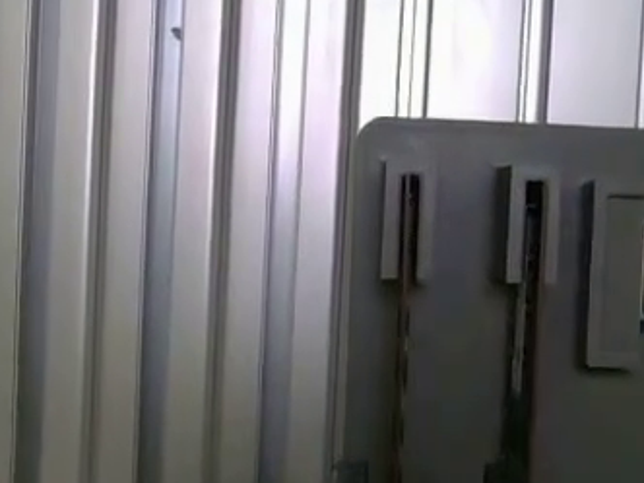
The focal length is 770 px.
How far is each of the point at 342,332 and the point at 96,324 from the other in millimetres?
80

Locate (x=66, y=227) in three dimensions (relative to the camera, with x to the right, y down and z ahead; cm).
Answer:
(-8.2, -0.4, 25.3)

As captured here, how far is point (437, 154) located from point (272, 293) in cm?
6.9

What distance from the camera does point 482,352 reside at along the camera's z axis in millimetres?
239

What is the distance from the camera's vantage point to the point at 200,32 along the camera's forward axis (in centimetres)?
25.0

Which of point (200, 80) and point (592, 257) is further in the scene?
point (200, 80)

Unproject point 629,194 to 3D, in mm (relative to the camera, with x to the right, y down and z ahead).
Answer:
(94, -14, 228)

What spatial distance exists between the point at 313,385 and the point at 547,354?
76 millimetres

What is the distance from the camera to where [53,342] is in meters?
0.254

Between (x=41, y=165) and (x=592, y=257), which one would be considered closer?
(x=592, y=257)

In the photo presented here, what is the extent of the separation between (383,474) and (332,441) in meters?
0.020

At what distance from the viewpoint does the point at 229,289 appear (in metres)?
0.251

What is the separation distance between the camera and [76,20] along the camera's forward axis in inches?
9.90

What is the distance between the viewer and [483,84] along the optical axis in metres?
0.246

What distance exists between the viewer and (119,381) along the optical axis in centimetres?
25.3

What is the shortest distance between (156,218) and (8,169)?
0.050 m

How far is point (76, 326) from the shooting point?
0.832ft

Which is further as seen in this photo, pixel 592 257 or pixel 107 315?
pixel 107 315

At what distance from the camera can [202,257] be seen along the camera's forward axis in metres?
0.251

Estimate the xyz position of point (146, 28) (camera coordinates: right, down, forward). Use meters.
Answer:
(-0.056, -0.068, 0.250)

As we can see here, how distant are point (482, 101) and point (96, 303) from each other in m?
0.141
